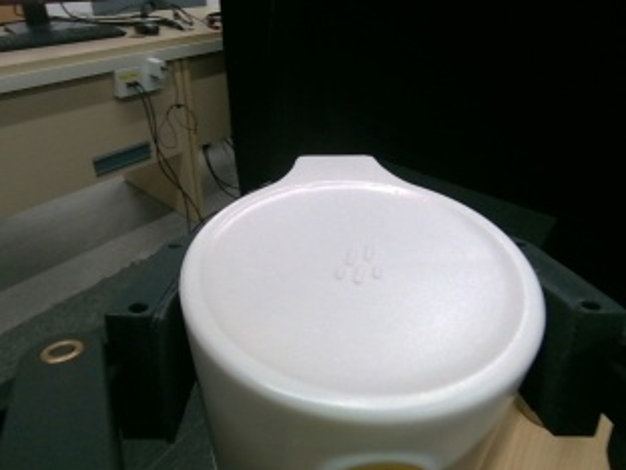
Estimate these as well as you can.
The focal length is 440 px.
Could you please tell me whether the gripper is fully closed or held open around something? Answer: The gripper is held open, with its jaws on either side of a white container.
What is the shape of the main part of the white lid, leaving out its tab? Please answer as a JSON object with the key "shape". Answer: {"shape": "round"}
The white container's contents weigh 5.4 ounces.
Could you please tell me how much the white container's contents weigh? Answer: The white container's contents weigh 5.4 ounces.
Please report the distance between the lens and the white lid at pixel [364, 286]. Answer: 7.3 centimeters.
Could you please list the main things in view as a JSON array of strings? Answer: ["white container with a lid", "dark gripper jaws", "desk", "keyboard", "cables", "power socket"]
